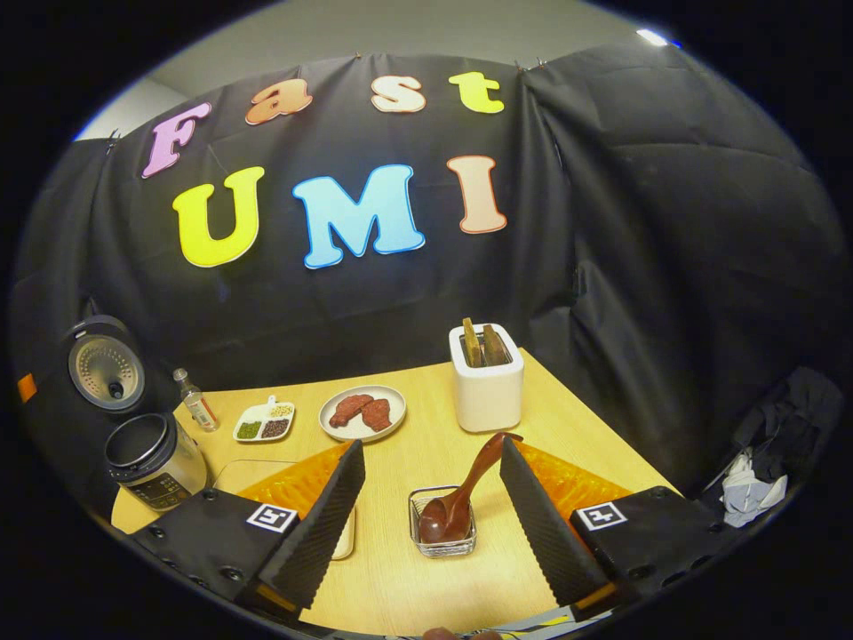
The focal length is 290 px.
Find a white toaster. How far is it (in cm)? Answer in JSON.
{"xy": [487, 384], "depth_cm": 47.5}
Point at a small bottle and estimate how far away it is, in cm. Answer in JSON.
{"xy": [197, 402], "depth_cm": 50.7}
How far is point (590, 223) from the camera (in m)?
0.811
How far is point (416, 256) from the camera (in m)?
0.857
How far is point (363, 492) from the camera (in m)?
0.401
